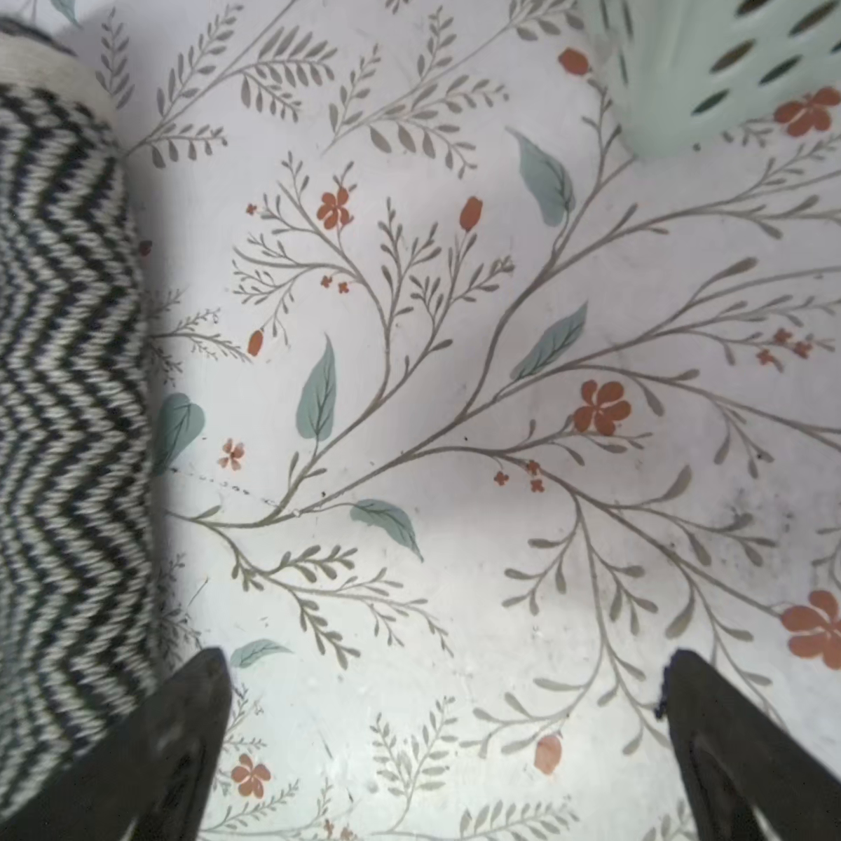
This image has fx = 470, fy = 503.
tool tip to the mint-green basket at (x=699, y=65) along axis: 5.0 cm
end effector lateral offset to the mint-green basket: Right: 4.9 cm
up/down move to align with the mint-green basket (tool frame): Up: 10.4 cm
